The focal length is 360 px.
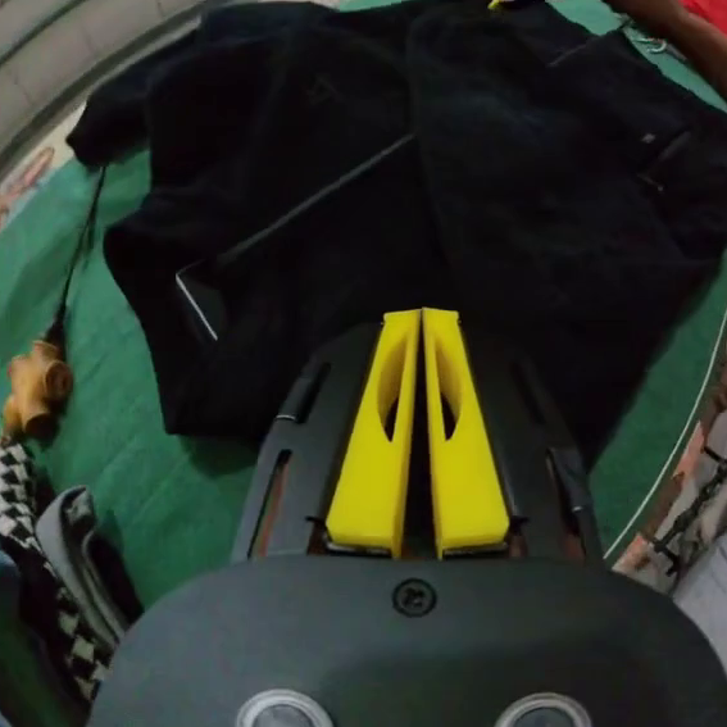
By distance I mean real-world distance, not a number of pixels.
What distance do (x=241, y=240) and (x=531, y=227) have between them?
271mm

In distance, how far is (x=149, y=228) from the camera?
0.29 meters

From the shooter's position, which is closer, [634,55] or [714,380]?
[714,380]

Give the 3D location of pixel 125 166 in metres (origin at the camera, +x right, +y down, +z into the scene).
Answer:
(-0.338, -0.251, 0.394)

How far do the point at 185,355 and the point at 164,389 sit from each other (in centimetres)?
3.5

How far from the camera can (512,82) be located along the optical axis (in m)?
0.35

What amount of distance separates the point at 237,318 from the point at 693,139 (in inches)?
25.17

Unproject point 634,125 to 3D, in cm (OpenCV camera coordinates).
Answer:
(35.5, -31.9, 32.3)

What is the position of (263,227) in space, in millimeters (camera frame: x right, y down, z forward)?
(-96, -122, 316)

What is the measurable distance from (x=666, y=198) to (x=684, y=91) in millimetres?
307

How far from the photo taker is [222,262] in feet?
1.03

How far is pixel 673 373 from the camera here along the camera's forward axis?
264 millimetres

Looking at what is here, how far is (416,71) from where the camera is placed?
13.68 inches

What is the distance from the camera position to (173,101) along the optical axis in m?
0.32

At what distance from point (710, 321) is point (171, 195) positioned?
585 mm

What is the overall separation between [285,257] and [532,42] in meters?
0.52

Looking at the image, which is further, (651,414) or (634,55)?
(634,55)

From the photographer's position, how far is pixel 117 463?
0.30 meters

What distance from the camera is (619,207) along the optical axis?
0.30 m

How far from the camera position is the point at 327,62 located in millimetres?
338

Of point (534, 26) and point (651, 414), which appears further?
point (534, 26)
